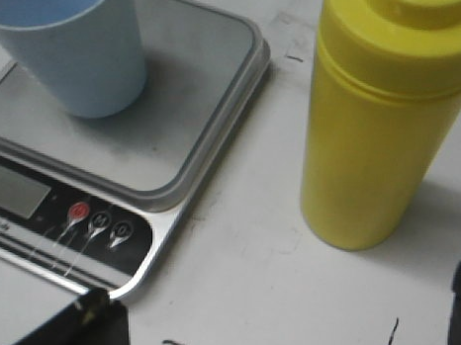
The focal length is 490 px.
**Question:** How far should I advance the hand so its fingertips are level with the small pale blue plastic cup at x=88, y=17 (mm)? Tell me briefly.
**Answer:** Close to 133 mm.

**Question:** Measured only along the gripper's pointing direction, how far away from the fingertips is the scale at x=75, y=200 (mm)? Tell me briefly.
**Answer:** About 165 mm, forward only.

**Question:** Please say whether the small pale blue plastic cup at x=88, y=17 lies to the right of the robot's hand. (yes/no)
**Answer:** no

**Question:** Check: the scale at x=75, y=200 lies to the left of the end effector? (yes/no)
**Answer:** yes

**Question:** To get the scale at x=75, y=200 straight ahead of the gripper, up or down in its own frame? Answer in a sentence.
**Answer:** In the tool frame, the vertical direction toward the scale at x=75, y=200 is down.

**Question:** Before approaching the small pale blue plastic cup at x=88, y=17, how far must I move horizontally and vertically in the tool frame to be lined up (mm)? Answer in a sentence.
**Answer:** The gripper should go 88 mm to the left and 65 mm up.

